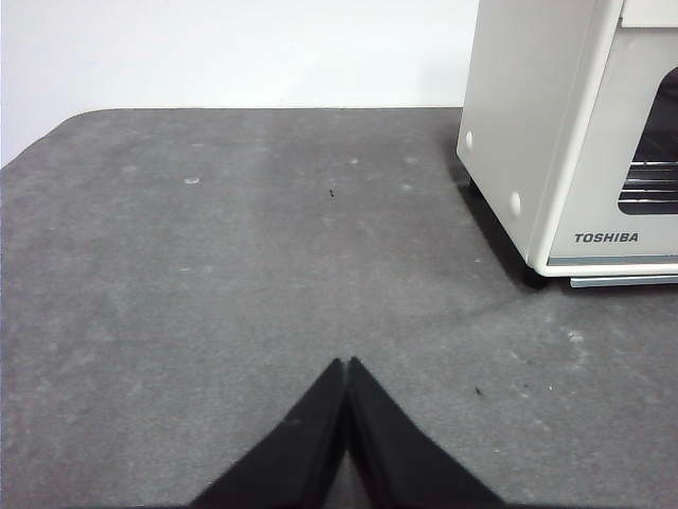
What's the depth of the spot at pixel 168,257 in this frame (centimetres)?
around 37.4 cm

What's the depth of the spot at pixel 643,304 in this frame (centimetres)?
around 33.5 cm

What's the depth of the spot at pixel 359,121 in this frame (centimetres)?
around 65.6 cm

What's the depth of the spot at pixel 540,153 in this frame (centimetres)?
around 29.8 cm

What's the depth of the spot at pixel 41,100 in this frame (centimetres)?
around 65.9 cm

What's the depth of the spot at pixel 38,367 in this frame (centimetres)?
around 27.8 cm

